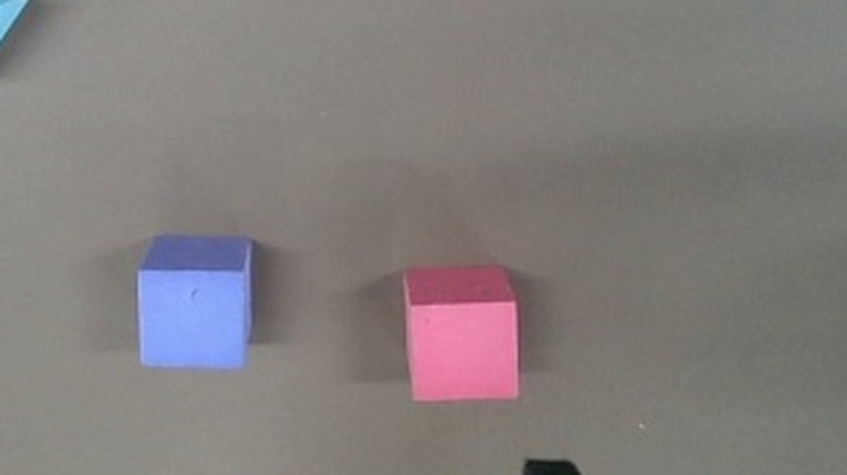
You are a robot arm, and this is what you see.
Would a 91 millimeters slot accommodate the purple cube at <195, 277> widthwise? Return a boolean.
True
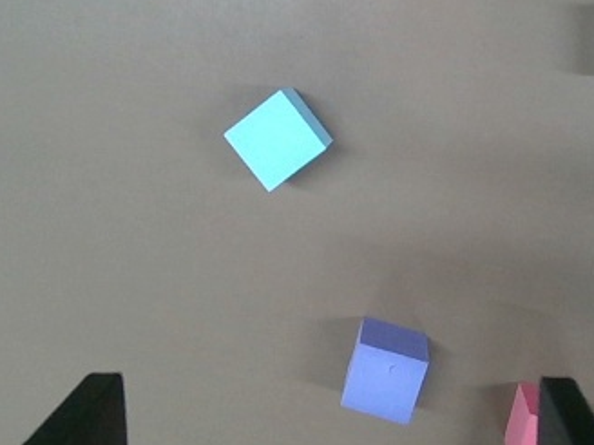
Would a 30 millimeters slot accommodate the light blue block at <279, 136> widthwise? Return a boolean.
False
